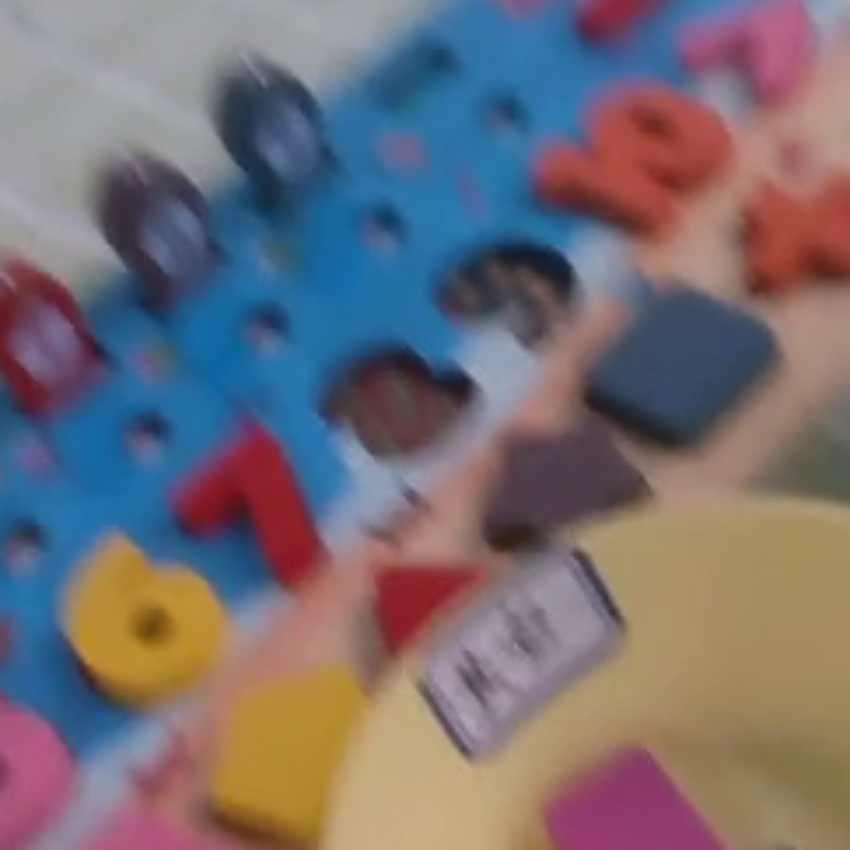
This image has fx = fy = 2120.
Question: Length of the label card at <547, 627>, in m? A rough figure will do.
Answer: 0.04

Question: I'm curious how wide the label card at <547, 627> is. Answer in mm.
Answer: 21

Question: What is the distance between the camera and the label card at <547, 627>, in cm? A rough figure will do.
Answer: 38

